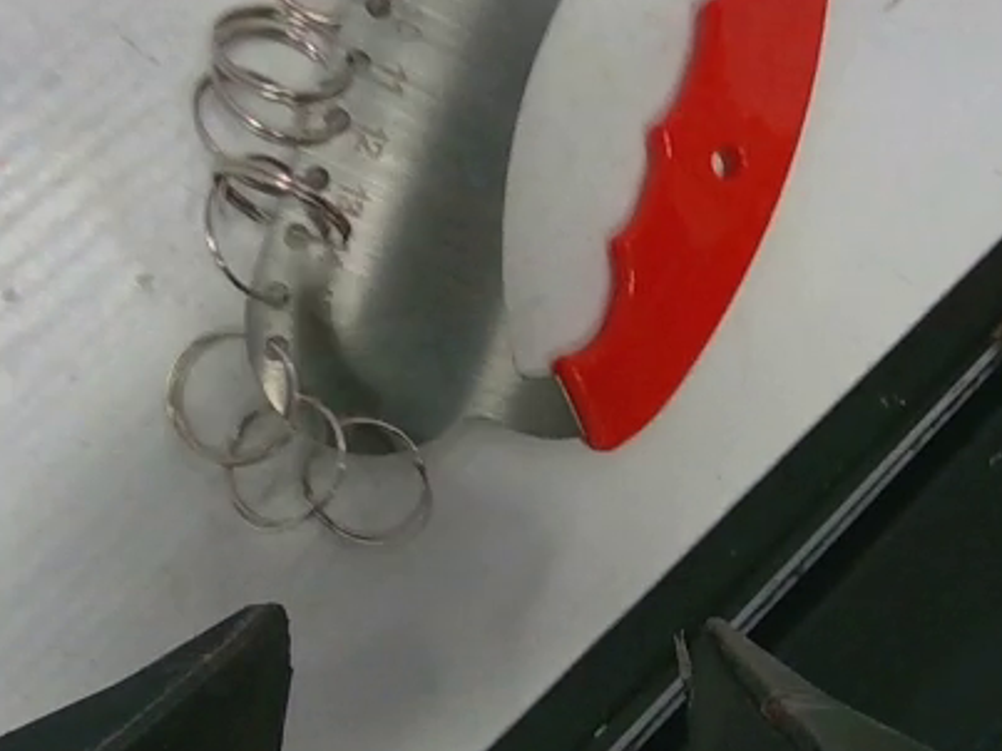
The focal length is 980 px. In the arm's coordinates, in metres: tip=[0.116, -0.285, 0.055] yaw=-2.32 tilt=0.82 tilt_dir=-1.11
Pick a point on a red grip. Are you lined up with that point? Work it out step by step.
Red grip: pixel (724, 142)
Spot straight below the gripper: (421, 586)
Error right in the image: about 0.059 m
Error up in the image: about 0.085 m
Image right, in the arm's axes = (cos(yaw), sin(yaw)) = (cos(-2.32), sin(-2.32)) = (-0.681, -0.732)
Image up, in the arm's axes = (-sin(yaw), cos(yaw)) = (0.732, -0.681)
Move = error right * image right + error up * image up = 0.059 * (-0.681, -0.732) + 0.085 * (0.732, -0.681) = (0.022, -0.101) m
Target = tip + move = (0.116, -0.285) + (0.022, -0.101) = (0.138, -0.386) m
Distance to move = sqrt(0.022^2 + (-0.101)^2) = 0.103 m
Lined up (within 0.02 m)? 0.103 >= 0.02, so no
